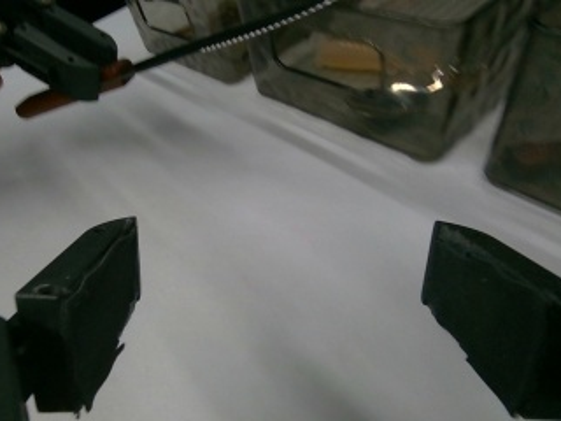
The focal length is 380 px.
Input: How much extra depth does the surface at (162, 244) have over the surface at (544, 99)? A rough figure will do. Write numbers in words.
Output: five centimetres
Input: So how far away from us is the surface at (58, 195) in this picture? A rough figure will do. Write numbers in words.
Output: twenty-five centimetres
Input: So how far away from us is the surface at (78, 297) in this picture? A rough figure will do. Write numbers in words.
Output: six centimetres
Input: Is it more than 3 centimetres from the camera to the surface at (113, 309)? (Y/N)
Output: Y
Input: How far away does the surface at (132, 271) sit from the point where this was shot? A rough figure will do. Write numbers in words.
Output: eight centimetres
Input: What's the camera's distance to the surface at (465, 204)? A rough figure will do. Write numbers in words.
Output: nineteen centimetres
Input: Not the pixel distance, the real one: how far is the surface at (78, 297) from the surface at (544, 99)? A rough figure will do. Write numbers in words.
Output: eighteen centimetres
